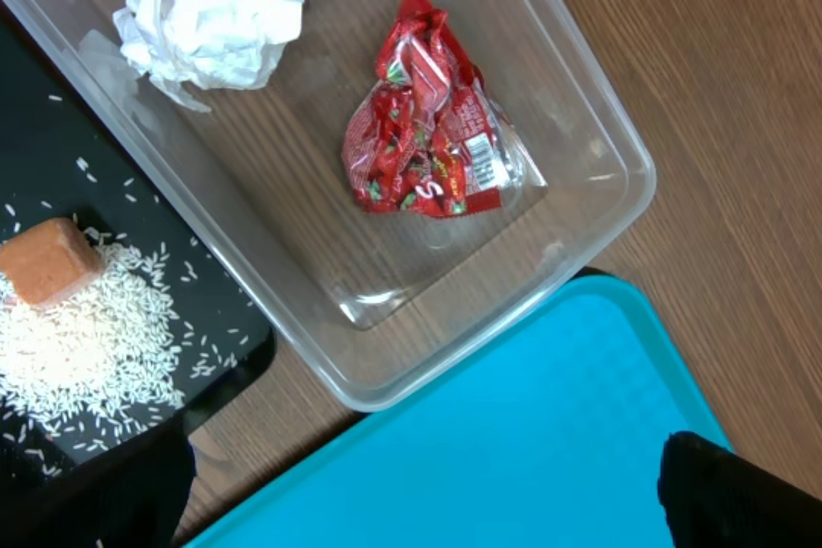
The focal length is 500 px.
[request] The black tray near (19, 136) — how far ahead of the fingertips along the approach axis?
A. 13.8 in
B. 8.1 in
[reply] B.
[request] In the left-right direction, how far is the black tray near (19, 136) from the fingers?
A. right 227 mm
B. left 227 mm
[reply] B.
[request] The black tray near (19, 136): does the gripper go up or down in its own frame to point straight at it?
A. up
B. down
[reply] A.
